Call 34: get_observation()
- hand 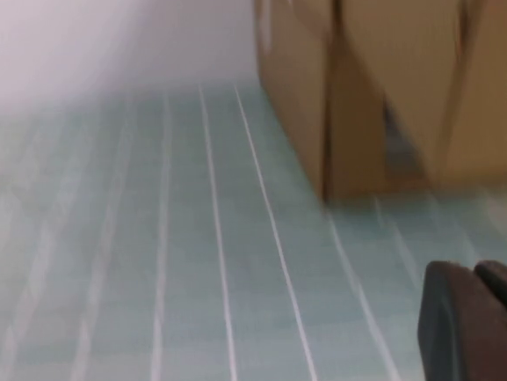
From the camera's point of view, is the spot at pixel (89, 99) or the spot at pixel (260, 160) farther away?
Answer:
The spot at pixel (89, 99).
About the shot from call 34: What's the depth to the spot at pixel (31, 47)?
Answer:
Around 0.680 m.
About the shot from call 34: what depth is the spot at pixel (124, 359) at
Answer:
Around 0.333 m.
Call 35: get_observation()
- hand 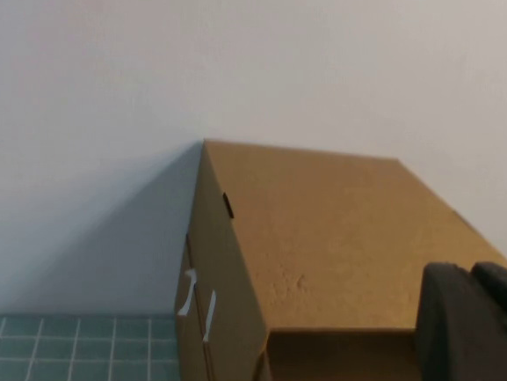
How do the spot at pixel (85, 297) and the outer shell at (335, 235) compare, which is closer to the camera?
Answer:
The outer shell at (335, 235).
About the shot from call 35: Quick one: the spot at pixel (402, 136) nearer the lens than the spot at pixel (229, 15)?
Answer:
No.
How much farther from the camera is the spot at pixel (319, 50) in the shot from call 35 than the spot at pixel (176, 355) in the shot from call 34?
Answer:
0.259 m.
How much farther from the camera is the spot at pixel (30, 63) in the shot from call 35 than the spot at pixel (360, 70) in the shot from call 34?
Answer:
0.138 m.
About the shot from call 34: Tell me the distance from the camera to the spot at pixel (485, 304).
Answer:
Around 0.095 m.
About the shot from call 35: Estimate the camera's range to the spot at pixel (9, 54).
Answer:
Around 0.540 m.
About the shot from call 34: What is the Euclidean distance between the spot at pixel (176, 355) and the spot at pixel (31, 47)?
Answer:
Around 0.505 m.
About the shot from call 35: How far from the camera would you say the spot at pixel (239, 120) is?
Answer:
Around 0.619 m.
